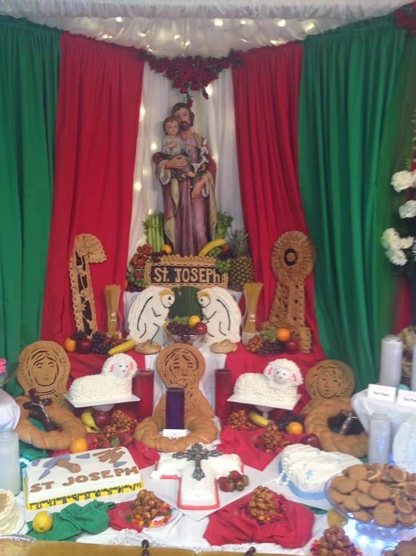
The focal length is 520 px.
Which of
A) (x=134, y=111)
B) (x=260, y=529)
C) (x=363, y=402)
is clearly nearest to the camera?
(x=260, y=529)

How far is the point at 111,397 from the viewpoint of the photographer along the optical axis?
334 centimetres

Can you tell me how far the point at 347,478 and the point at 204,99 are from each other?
11.1 feet

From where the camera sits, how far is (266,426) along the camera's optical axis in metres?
3.19

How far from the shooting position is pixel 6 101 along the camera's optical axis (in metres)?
3.46

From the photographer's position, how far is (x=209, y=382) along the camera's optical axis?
3665mm

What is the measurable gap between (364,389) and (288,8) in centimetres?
249

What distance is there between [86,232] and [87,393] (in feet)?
4.36

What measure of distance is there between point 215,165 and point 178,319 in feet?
4.73

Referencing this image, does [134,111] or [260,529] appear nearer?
[260,529]

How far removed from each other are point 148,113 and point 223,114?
65cm

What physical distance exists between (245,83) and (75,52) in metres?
1.34

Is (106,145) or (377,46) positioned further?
(106,145)

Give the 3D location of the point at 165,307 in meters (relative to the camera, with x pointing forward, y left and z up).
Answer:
(3.89, 0.31, -0.22)

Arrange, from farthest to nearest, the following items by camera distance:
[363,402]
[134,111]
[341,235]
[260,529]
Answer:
[134,111] > [341,235] > [363,402] > [260,529]

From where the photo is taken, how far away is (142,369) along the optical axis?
3.55 meters

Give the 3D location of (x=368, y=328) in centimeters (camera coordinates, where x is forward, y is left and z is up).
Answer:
(349, -107, -34)

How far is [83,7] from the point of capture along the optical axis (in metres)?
3.30

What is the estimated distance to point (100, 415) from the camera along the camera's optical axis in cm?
335

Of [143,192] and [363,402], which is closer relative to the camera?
[363,402]

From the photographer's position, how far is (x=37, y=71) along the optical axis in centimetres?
359

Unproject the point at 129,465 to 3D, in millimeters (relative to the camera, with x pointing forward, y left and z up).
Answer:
(2737, 412, -984)

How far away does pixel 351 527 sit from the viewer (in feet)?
7.47
